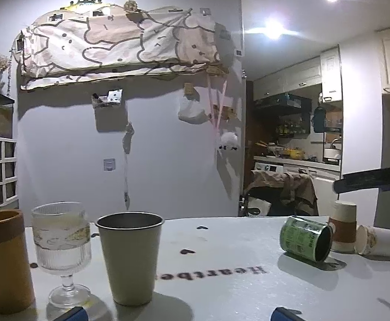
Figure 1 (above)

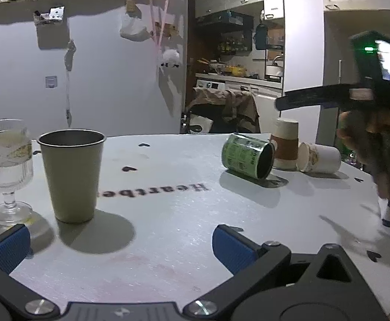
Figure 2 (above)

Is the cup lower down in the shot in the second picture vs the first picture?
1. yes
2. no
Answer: 2
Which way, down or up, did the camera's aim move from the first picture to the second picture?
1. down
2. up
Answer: 1
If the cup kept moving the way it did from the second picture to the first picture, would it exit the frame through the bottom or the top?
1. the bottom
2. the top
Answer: 1
